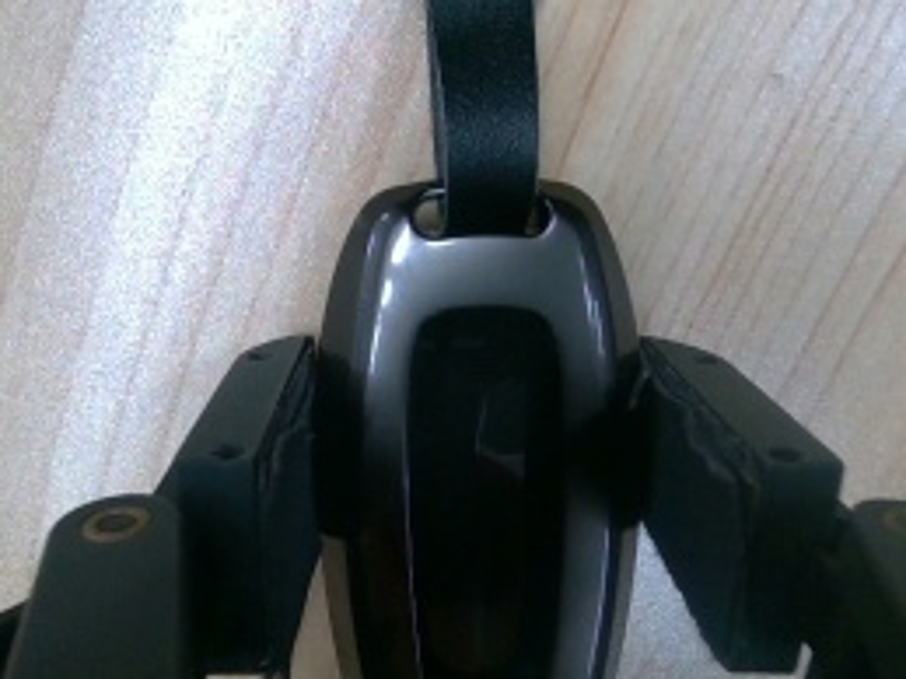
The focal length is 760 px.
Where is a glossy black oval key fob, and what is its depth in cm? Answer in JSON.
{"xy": [480, 334], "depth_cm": 8.6}
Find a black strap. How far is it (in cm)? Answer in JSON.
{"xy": [494, 166], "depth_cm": 8.3}
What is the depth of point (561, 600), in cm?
9.2
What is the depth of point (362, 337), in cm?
8.6
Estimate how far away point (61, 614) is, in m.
0.062
